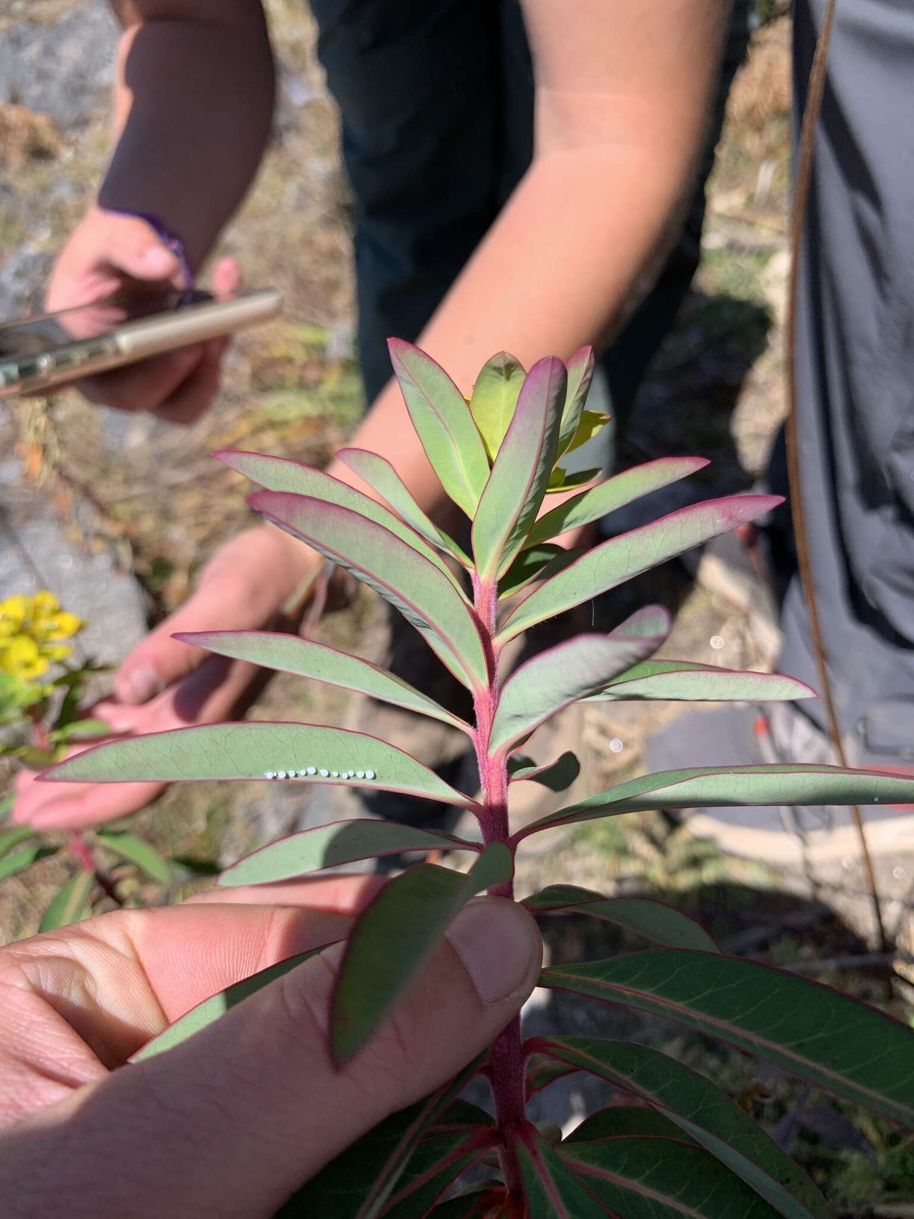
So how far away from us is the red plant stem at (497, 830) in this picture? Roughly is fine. 18 centimeters
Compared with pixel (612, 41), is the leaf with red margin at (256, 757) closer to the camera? Yes
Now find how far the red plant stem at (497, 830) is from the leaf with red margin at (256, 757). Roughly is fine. 4 centimeters
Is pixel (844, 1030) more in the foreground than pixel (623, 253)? Yes
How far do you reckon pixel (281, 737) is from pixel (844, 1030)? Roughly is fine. 9 centimeters
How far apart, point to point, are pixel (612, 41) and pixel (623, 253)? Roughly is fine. 4 centimeters
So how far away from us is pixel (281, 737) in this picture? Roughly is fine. 17 centimeters
